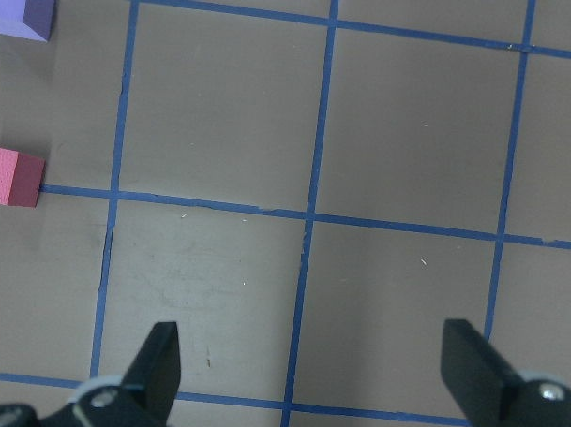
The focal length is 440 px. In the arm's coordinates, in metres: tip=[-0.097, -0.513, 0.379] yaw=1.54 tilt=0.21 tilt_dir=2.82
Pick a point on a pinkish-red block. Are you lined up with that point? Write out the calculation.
Pinkish-red block: at (5, 175)
Going straight down, the gripper lands at: (277, 253)
Gap right in the picture ~ -0.291 m
Gap up in the picture ~ 0.093 m
Picture right, in the arm's axes = (cos(yaw), sin(yaw)) = (cos(1.54), sin(1.54)) = (0.031, 1.000)
Picture up, in the arm's axes = (-sin(yaw), cos(yaw)) = (-1.000, 0.031)
Move = gap right * picture right + gap up * picture up = -0.291 * (0.031, 1.000) + 0.093 * (-1.000, 0.031) = (-0.102, -0.288) m
Target = tip + move = (-0.097, -0.513) + (-0.102, -0.288) = (-0.199, -0.801) m
Distance to move = sqrt((-0.102)**2 + (-0.288)**2) = 0.306 m
Lined up (within 0.02 m)? 0.306 >= 0.02, so no
